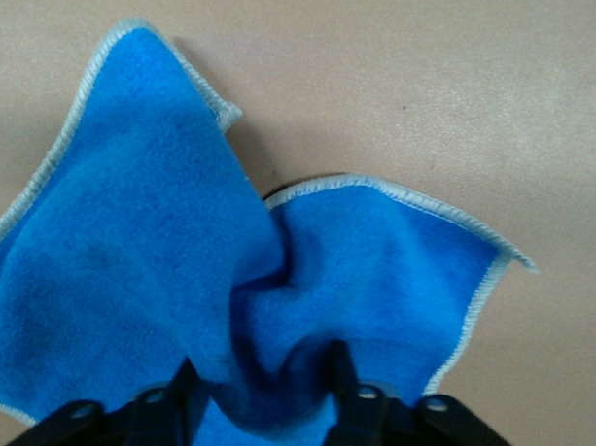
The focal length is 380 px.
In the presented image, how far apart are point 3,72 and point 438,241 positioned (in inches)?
7.46

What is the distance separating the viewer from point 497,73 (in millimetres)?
144

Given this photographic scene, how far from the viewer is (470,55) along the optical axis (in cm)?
14.3

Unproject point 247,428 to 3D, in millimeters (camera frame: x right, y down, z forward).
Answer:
(-17, 69, 125)

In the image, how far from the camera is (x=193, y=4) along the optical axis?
5.63 inches

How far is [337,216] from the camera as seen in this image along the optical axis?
0.452 ft

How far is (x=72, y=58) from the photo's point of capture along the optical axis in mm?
149

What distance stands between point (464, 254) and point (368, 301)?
0.048m

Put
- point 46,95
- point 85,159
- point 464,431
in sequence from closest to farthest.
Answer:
point 464,431, point 85,159, point 46,95

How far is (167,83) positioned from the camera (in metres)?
0.120

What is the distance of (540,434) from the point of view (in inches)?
7.07

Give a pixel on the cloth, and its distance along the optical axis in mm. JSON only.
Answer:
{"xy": [128, 230], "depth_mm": 119}

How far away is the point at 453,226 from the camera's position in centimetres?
15.2

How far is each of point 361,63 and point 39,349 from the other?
0.184 metres

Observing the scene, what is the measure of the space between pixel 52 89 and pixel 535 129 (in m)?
0.196

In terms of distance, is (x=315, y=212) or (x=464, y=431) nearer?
(x=464, y=431)

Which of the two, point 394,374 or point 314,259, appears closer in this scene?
point 314,259

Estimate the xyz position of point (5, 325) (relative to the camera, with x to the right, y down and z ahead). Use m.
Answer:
(-0.123, 0.043, 0.156)
